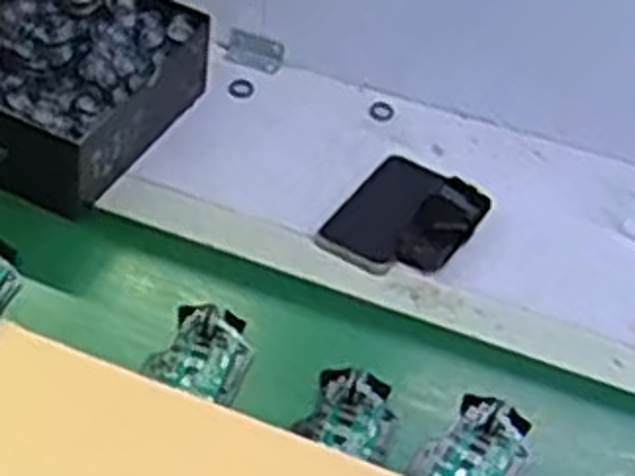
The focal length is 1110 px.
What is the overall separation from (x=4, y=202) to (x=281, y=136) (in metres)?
0.279

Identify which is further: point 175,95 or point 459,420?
point 175,95

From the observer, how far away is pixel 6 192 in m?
0.989

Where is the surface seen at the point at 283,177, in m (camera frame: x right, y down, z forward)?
(-0.032, -0.056, 1.045)

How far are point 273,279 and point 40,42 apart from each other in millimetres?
334

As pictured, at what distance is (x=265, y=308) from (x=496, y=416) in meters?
0.209

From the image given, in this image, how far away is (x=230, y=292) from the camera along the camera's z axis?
93.0 cm

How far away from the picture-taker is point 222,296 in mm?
921

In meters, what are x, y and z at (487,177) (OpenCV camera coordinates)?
(0.160, -0.057, 1.065)

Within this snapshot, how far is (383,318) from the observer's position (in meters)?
0.931

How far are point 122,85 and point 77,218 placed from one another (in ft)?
0.449

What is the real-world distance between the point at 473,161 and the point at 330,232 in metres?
0.177

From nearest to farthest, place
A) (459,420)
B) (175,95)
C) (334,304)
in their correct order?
(459,420), (334,304), (175,95)

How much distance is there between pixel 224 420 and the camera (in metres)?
0.616

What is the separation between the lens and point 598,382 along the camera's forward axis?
2.977 feet

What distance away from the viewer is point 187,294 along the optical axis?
3.016 feet

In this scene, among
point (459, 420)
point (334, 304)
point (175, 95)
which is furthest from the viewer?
point (175, 95)

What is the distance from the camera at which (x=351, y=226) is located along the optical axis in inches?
39.30

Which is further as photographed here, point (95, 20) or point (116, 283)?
point (95, 20)

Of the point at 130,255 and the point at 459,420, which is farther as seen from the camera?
the point at 130,255

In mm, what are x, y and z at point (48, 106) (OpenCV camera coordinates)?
(-249, -121, 1037)

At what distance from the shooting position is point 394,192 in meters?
1.034

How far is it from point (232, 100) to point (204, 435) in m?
0.588
